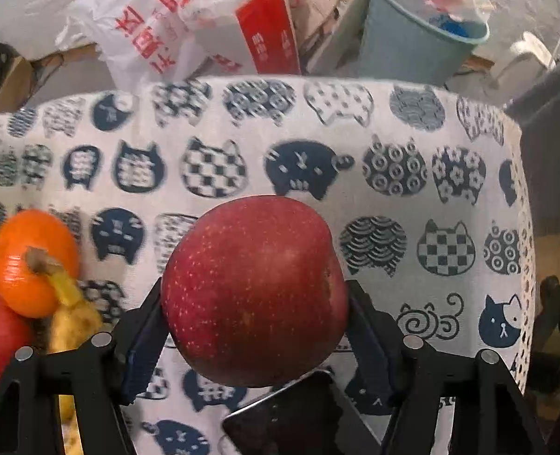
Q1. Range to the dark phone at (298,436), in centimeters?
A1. 13.5 centimeters

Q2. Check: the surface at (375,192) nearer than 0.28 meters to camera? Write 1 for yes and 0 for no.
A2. 1

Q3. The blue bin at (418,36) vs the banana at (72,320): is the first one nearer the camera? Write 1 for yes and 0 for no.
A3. 0

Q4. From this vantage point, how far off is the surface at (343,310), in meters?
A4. 0.094 meters

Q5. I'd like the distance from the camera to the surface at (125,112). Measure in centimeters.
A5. 15.4 centimeters

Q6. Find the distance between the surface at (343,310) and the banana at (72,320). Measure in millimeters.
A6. 138 millimeters

